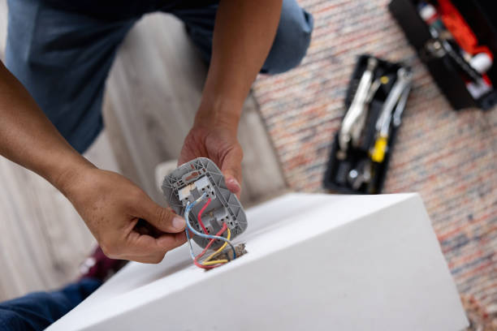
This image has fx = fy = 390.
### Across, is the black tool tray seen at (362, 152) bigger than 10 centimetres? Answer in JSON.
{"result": true}

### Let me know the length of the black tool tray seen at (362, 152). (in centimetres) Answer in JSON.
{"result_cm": 32.8}

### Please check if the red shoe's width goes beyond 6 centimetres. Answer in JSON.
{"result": true}

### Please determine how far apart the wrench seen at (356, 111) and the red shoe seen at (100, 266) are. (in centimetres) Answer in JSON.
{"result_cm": 69.3}

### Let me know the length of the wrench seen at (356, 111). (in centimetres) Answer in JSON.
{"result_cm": 25.0}

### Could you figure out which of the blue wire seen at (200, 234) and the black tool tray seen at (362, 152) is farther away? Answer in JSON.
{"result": "black tool tray"}

